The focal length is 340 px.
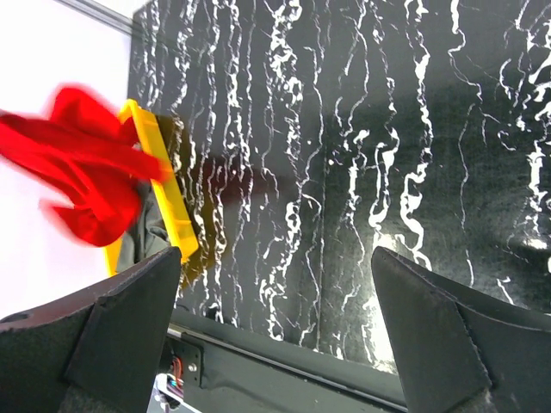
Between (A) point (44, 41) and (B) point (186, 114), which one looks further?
(A) point (44, 41)

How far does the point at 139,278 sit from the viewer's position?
4.21 inches

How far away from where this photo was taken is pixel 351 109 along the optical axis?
1.459 feet

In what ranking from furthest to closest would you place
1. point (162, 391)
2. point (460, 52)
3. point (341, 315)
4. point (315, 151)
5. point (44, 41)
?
point (44, 41) > point (162, 391) > point (315, 151) > point (341, 315) > point (460, 52)

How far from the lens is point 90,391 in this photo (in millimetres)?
79

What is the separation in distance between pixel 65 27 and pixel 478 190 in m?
0.93

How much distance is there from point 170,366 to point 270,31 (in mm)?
626

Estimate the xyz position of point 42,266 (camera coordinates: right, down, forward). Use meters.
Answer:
(-0.535, 0.127, 0.755)

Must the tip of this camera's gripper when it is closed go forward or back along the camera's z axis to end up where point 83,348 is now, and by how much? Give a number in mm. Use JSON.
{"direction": "back", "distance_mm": 72}

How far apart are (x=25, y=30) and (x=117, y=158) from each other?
0.47 metres

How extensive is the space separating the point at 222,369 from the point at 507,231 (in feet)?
1.53

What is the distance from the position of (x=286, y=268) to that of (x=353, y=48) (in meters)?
0.32

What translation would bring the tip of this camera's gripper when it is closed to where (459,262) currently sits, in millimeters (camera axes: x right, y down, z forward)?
(192, 36, 203)

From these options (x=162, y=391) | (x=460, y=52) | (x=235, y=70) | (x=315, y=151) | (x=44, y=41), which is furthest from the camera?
(x=44, y=41)

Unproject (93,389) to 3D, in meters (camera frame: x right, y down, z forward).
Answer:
(-0.045, 0.043, 0.081)

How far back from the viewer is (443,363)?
87 millimetres

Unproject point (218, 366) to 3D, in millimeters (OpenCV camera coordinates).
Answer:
(-103, 267, 570)

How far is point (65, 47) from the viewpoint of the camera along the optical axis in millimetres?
784

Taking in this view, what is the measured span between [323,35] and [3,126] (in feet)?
1.49

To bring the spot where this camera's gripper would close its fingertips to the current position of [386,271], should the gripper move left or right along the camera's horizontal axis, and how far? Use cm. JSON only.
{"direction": "right", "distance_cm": 4.4}

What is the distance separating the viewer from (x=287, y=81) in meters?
0.52

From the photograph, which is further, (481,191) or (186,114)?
(186,114)

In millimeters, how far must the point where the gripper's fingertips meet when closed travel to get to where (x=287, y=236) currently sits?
349

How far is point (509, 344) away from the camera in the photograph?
0.204ft

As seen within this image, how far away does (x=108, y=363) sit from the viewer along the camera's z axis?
88 millimetres

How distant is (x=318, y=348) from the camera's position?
17.82 inches

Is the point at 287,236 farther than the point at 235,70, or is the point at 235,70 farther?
the point at 235,70
